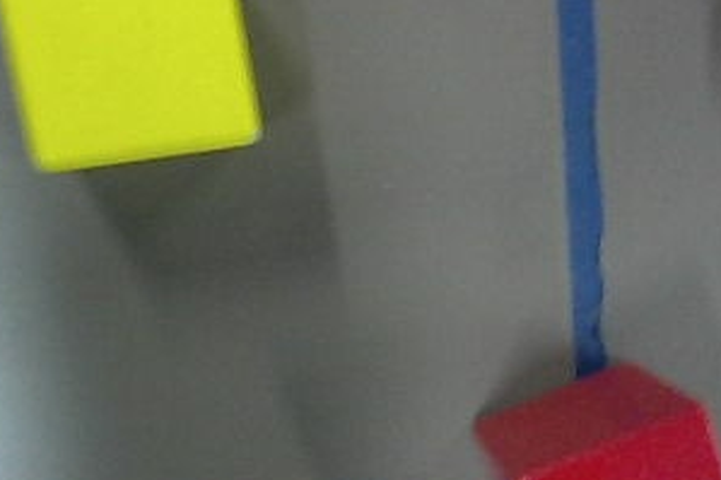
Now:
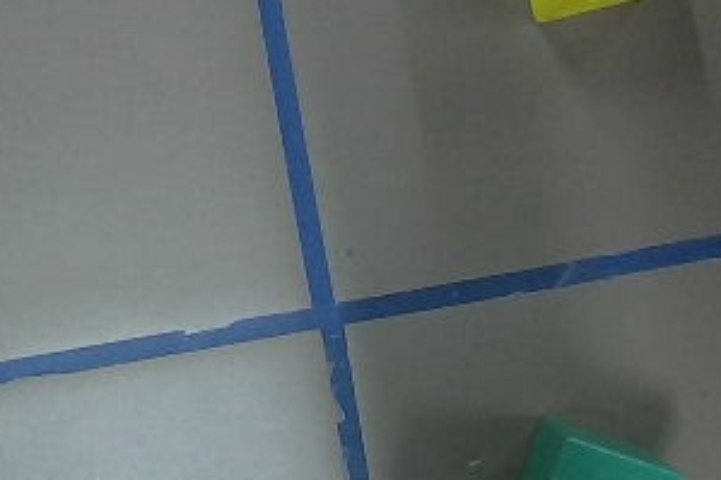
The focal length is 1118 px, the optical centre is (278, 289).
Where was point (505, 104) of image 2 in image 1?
[21, 284]
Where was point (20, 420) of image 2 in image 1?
out of view
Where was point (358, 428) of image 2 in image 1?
out of view
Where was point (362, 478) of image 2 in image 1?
out of view
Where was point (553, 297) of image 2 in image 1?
out of view
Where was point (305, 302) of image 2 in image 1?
out of view
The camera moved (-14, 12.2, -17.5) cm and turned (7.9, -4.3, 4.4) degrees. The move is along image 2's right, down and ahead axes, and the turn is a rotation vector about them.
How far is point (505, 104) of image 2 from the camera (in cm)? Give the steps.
Match in image 1: (21, 284)
Lens distortion: small
Corrected for the turn = (21, 284) rotated by (-7.9, 4.3, -4.4) degrees = (112, 454)
Parallax in x = 112 - 505 = -393 px
Pixels from centre = 112 - 278 = -166 px
Depth = (focal length * move right - pixels from centre * move ahead) / parallax = (1118 * (-14) - (-166) * (-17.5)) / (-393) = (-15652 - 2905) / (-393) = -18557 / (-393) = 47.2 cm
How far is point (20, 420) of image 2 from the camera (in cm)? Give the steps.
Match in image 1: out of view, so can't triangulate
Depth by eye ≈ 48.5 cm
